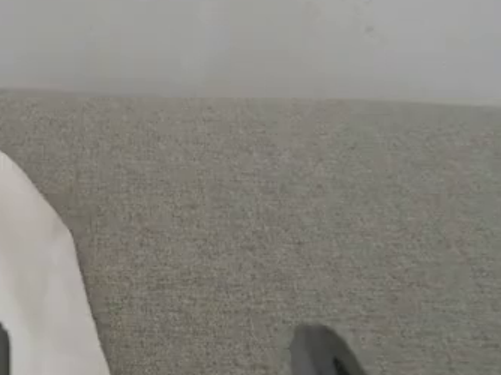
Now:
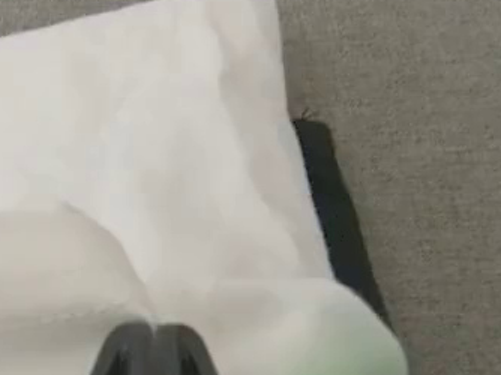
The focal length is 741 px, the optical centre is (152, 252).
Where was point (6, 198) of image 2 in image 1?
out of view
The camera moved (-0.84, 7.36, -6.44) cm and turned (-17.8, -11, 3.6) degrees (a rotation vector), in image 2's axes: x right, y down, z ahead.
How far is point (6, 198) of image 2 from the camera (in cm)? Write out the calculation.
Match in image 1: out of view, so can't triangulate
Depth by eye ≈ 20.9 cm
